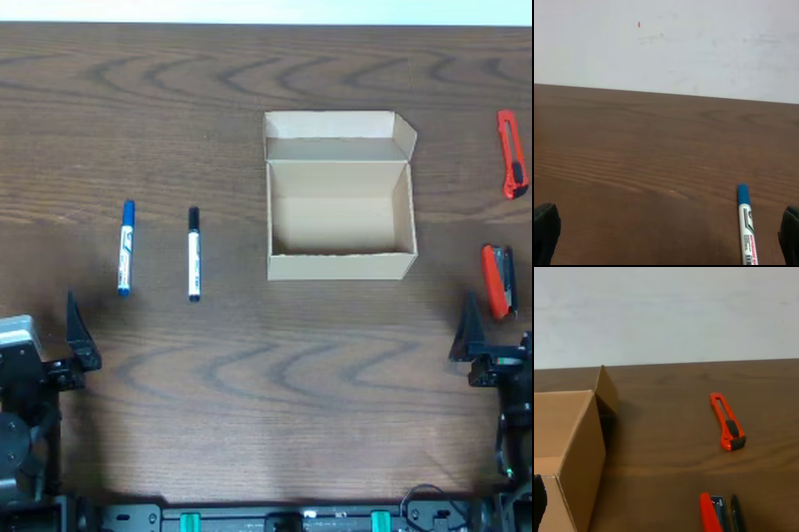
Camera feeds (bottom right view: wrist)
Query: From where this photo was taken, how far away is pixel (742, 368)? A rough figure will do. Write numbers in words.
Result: fifty-eight centimetres
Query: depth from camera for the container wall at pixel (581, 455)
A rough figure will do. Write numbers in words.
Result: twenty-six centimetres
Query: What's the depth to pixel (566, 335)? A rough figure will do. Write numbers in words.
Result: fifty-seven centimetres
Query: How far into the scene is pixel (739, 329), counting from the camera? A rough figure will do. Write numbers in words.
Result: fifty-eight centimetres
